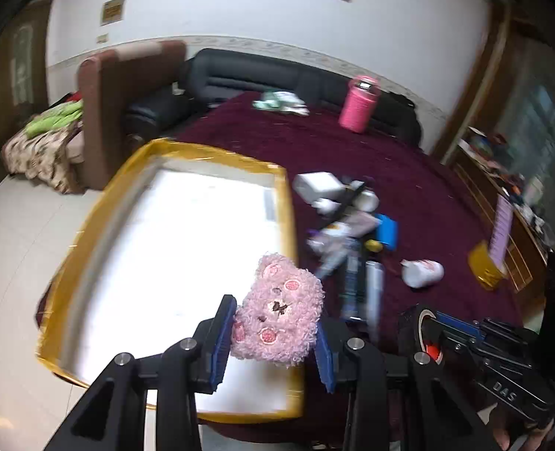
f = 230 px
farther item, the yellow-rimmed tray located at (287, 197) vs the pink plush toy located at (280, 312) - The yellow-rimmed tray.
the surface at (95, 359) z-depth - 11.1 cm.
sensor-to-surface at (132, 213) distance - 21.9 cm.
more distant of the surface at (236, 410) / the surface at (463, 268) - The surface at (463, 268).
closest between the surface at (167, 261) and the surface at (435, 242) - The surface at (167, 261).
